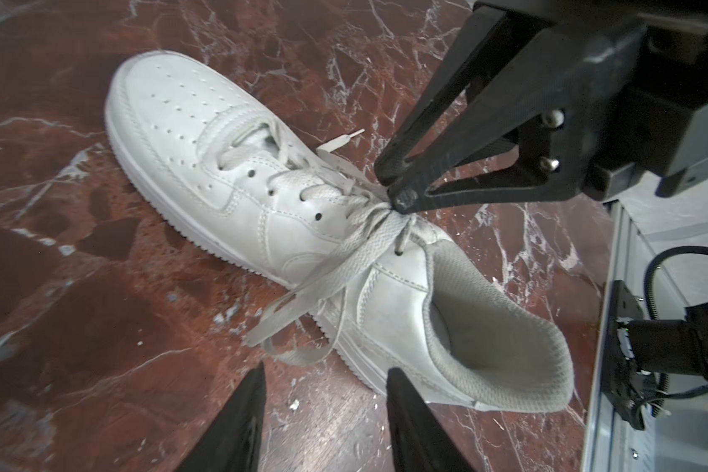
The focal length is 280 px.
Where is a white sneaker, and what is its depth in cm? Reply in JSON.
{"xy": [398, 298], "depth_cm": 12.6}
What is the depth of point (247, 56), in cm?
25.0
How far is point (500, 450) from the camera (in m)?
0.26
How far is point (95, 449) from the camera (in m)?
0.14
